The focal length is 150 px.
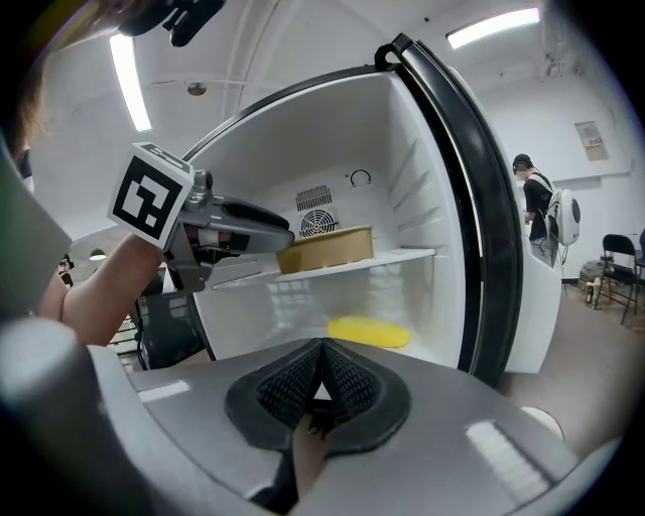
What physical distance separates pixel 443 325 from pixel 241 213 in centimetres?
29.9

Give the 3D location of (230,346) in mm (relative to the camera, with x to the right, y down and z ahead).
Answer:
(-184, 175, 252)

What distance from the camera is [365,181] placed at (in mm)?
334

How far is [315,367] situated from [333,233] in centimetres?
16.1

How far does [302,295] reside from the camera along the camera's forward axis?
0.402 meters

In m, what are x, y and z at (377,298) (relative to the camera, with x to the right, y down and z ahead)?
(0.134, 0.098, 0.354)

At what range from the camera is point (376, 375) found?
6.0 cm

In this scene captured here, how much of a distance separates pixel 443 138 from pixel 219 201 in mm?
265

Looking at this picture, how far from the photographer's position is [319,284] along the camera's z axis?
38.9 cm

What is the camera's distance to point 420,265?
21.2cm

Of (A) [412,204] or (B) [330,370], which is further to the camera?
(A) [412,204]

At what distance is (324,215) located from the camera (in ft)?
1.193

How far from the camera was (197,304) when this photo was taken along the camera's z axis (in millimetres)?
217

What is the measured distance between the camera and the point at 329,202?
36.0 cm

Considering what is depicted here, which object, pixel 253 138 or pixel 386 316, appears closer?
pixel 253 138

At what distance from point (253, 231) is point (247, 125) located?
17.7cm

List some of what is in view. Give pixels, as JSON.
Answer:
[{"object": "person", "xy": [534, 207]}]

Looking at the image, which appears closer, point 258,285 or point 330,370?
point 330,370
